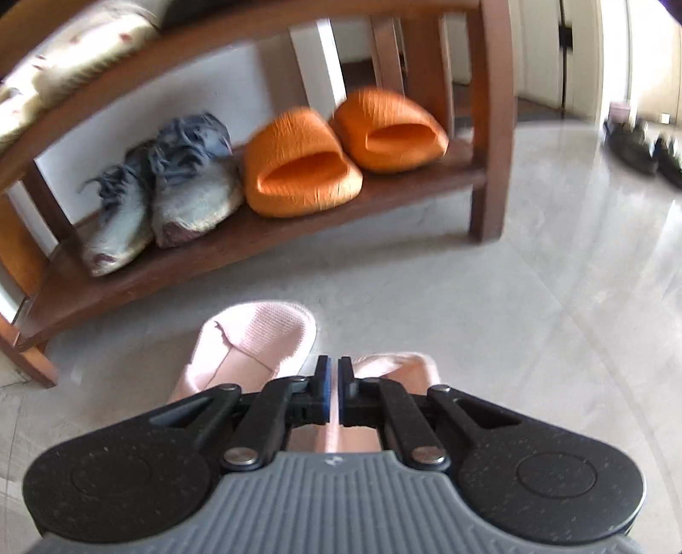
Comparing the spot at (468, 299) and the spot at (76, 246), the smaller distance from the camera belongs to the spot at (468, 299).
From the lens, the spot at (70, 352) is about 35.4 cm away.
The photo places the spot at (408, 438) at a depth of 6.3 cm.
Along the camera's viewing axis, the spot at (77, 289) is 28.2 cm out.
The camera is separated from the spot at (602, 187) by 36.7 cm.
The photo places the spot at (504, 339) at a depth of 25.0 cm.
The straight-line distance between the spot at (70, 352) and the spot at (76, 246) is 16.9 cm.
